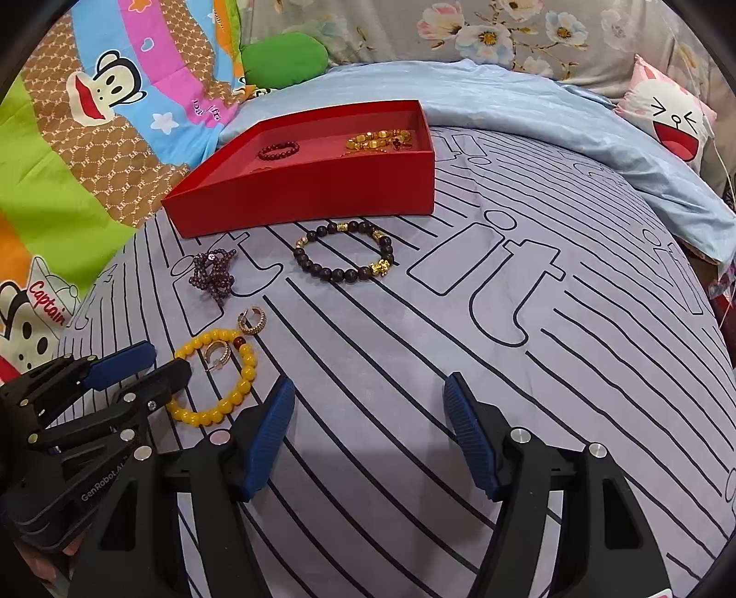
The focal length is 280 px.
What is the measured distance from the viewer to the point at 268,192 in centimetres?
19.3

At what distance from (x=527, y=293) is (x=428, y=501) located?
0.123 metres

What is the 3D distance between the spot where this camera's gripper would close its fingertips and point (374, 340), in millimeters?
26

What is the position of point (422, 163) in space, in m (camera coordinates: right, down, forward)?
(0.035, -0.095, 0.166)

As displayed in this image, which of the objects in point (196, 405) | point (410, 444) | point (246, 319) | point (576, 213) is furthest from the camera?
point (576, 213)

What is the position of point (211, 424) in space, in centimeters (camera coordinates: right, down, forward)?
(-8.2, 5.9, 12.2)

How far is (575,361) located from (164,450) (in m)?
0.225

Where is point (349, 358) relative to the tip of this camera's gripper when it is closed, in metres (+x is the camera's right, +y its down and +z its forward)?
(-0.011, -0.013, 0.010)

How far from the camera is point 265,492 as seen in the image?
0.101 metres

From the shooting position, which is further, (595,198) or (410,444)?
(595,198)

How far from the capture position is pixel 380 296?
0.161 meters

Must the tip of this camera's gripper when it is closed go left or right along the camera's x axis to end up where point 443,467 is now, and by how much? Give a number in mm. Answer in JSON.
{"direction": "right", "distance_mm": 29}

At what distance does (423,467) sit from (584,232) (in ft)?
0.694

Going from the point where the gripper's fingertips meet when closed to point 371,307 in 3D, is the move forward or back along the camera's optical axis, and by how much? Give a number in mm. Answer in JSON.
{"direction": "forward", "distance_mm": 27}

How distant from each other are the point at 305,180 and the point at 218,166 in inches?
7.10

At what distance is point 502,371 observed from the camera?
0.404 feet

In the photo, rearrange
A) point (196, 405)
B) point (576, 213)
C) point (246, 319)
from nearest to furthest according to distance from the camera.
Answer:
point (196, 405), point (246, 319), point (576, 213)

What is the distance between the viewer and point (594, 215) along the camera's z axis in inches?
7.49

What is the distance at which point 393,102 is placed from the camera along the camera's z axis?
31.3cm

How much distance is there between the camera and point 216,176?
273 mm

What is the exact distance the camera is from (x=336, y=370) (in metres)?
0.135

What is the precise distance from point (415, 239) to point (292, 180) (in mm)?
97

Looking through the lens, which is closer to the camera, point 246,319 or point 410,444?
point 410,444

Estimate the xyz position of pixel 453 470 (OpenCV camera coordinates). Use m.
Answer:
(0.034, 0.065, 0.100)

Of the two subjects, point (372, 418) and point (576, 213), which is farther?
point (576, 213)

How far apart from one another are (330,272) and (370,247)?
0.035 meters

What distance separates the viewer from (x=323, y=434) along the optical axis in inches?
4.59
